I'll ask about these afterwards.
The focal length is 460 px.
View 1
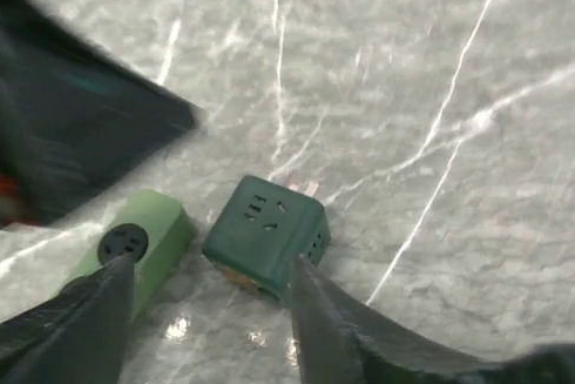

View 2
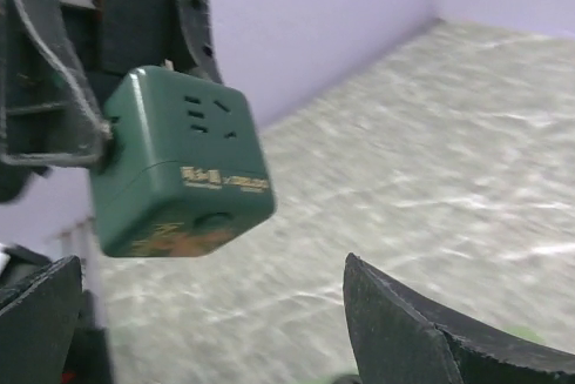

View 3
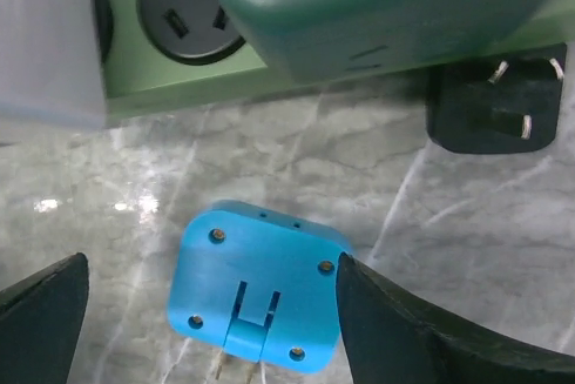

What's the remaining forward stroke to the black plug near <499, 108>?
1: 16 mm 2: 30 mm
2: 30 mm

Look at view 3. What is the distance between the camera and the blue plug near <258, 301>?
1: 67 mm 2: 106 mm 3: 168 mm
3: 168 mm

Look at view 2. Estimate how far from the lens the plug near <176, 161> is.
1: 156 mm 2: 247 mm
1: 156 mm

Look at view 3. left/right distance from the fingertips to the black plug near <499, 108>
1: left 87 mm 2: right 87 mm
2: right 87 mm

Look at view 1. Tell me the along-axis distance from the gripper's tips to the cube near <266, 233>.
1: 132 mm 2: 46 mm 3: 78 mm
3: 78 mm

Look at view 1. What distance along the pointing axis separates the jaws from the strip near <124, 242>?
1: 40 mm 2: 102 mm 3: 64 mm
2: 102 mm

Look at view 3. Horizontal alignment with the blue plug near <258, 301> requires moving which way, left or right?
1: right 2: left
1: right

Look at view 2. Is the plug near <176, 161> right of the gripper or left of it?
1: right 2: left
2: left

